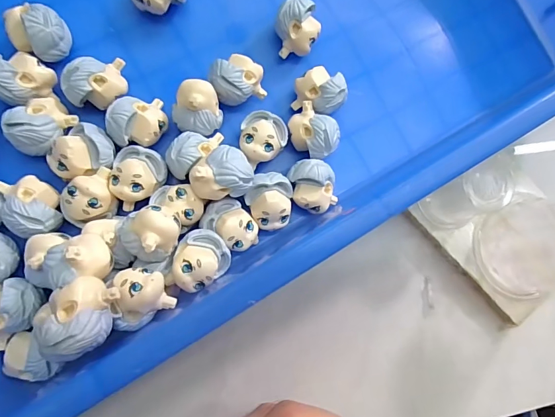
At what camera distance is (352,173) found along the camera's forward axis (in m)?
0.217

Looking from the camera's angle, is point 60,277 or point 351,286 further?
point 351,286

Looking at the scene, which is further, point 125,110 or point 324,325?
point 324,325

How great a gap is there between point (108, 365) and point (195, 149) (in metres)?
0.097

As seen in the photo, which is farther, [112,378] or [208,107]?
[208,107]

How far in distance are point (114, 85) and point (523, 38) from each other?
244 mm

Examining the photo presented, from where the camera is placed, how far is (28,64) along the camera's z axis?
0.183 m

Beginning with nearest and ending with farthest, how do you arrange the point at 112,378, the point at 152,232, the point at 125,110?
1. the point at 112,378
2. the point at 152,232
3. the point at 125,110

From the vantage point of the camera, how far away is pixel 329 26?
0.223 metres

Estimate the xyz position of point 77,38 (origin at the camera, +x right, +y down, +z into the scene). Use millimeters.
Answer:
(-102, -87, 204)

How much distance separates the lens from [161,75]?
21.0 cm

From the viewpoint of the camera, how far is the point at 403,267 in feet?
0.723

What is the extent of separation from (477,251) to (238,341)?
0.141 metres

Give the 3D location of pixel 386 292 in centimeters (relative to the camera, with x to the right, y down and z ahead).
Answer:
(6.1, 4.7, 21.7)

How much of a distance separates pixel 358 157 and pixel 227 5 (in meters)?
0.110

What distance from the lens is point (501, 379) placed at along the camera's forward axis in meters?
0.223

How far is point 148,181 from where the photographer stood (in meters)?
0.183

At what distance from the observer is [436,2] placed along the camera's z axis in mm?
235

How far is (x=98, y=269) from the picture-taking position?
6.12 inches

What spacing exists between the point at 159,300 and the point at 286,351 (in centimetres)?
8.0

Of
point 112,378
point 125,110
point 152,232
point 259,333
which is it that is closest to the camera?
point 112,378

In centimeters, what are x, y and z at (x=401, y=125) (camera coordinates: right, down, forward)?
(7.2, -4.8, 22.4)

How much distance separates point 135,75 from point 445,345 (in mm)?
226
